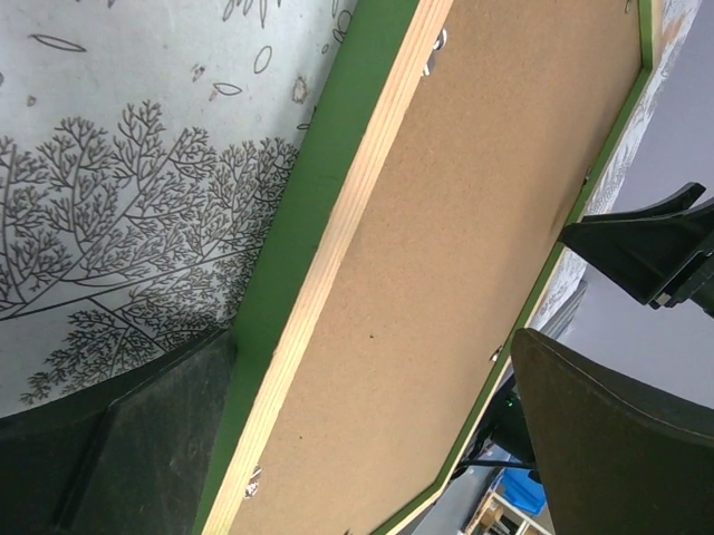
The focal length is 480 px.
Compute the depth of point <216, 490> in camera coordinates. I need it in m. 0.153 meters.
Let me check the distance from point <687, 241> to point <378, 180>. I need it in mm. 283 millimeters.
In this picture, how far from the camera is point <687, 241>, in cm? 32.8 centimeters.
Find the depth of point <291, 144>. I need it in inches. 5.5 inches.
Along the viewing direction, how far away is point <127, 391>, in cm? 9.1 centimeters.
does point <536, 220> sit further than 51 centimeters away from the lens Nope.
